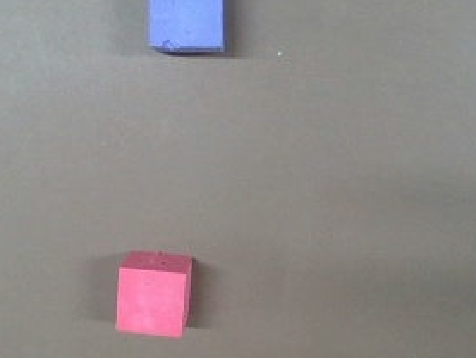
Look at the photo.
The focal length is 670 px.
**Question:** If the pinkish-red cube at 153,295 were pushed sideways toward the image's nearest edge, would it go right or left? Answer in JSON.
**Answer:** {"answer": "left"}

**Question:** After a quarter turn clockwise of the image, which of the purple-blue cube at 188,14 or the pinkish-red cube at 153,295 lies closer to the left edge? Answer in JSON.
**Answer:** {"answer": "the pinkish-red cube"}

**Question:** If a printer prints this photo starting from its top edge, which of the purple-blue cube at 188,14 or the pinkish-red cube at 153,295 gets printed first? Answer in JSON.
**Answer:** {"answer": "the purple-blue cube"}

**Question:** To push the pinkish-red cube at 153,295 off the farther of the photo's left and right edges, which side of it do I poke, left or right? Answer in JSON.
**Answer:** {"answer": "left"}

